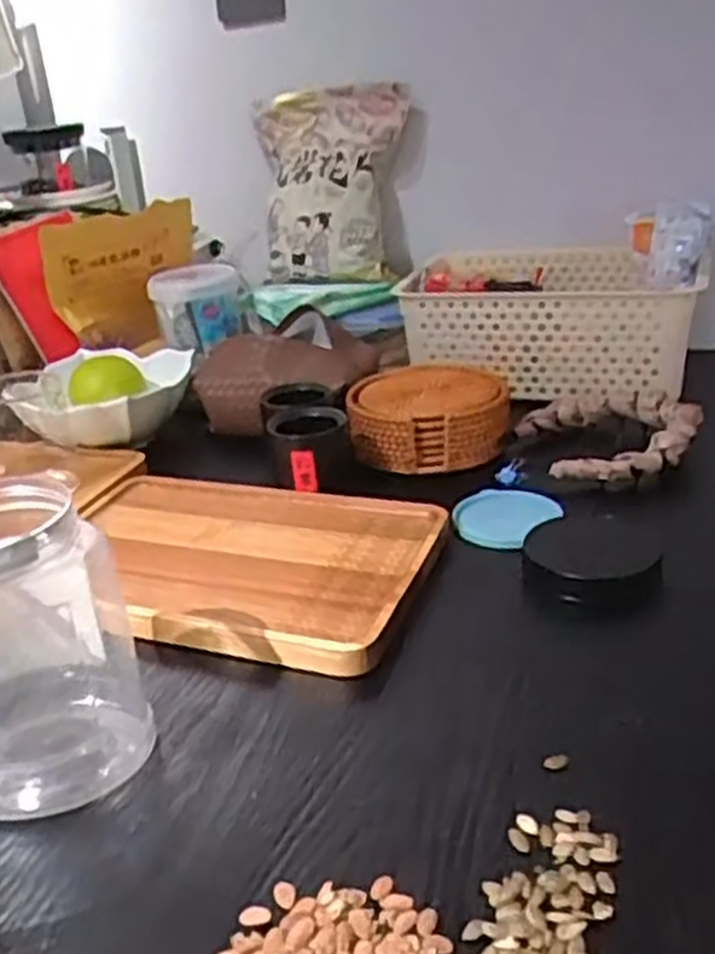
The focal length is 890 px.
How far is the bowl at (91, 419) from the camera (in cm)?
91.6
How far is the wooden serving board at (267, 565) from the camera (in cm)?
66.2
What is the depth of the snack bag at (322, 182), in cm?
107.4
